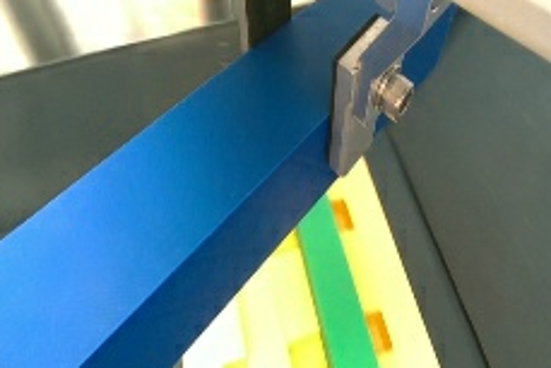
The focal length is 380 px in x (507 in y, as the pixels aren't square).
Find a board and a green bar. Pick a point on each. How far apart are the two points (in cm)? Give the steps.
Board: pixel (398, 316), depth ≈ 36.6 cm
Green bar: pixel (347, 328), depth ≈ 33.5 cm
Difference in the image plane ≈ 5.5 cm
Depth difference = 36.6 − 33.5 = 3.1 cm
Total distance = √(difference in the image plane² + depth difference²) = √(5.5² + 3.1²) = 6.3 cm
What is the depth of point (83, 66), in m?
0.40
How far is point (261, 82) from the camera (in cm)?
12.7
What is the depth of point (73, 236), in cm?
9.5
